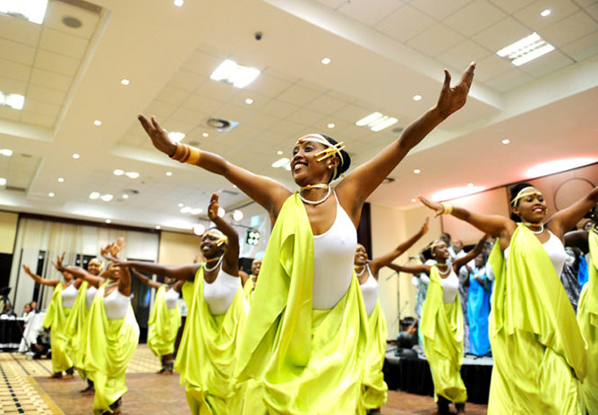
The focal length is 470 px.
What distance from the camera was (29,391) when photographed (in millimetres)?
6070

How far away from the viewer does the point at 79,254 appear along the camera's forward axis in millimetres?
16601

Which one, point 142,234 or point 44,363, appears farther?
point 142,234

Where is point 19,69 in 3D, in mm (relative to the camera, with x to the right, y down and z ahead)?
(-4426, -2188, 7421)

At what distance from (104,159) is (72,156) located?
2.15 ft

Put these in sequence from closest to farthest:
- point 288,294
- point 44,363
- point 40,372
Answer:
1. point 288,294
2. point 40,372
3. point 44,363

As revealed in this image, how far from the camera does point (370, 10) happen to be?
19.5 feet

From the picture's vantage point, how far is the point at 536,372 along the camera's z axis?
2.62m

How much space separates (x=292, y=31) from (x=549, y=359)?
4709mm

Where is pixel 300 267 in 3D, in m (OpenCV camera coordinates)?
(0.00, 0.21, 1.60)

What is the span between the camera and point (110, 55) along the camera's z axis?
6.39 metres

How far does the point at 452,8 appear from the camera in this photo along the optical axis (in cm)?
587

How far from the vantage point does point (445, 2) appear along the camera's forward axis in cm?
576

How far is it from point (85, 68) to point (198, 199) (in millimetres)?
8151

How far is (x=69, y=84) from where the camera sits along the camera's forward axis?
25.8 feet

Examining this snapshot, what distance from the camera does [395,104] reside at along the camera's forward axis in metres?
7.78

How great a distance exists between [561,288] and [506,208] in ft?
31.3

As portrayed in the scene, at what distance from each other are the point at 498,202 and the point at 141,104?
8.77 m

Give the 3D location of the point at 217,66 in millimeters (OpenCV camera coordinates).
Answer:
(-1263, -2174, 7215)

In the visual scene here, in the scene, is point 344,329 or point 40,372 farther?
point 40,372

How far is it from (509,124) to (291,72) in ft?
13.2

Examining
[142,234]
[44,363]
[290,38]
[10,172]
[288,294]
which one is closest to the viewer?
[288,294]

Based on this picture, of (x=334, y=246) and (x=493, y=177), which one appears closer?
(x=334, y=246)
